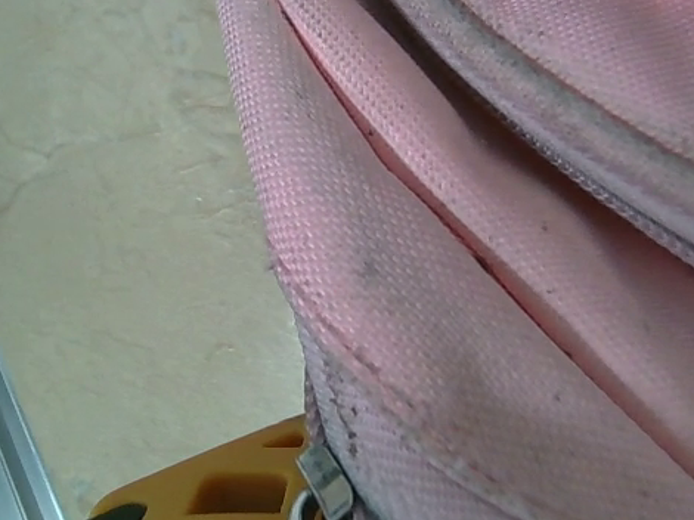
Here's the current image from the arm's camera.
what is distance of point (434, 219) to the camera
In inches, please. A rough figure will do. 3
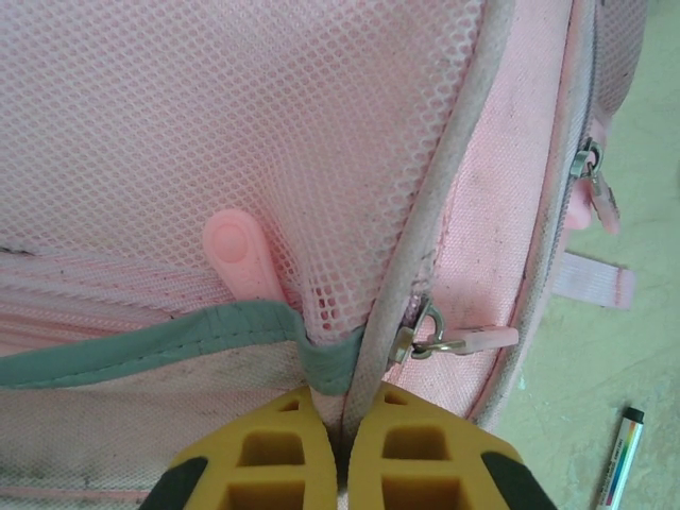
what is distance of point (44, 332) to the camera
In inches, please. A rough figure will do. 4
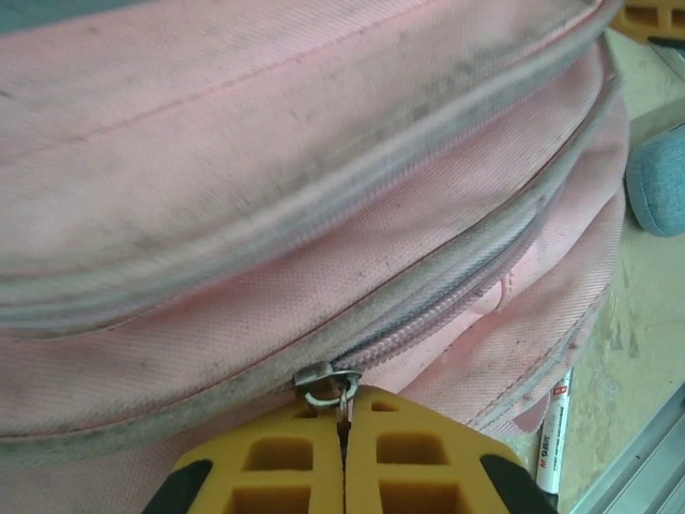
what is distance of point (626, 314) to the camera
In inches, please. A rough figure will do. 10
